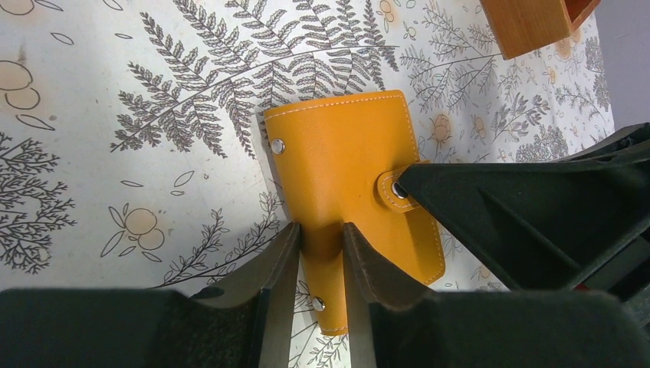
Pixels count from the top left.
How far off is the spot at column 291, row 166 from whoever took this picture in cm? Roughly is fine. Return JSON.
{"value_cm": 14}
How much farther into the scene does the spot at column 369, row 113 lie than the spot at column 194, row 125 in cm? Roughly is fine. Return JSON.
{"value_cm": 3}
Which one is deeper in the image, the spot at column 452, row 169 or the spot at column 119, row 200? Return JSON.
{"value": "spot at column 452, row 169"}
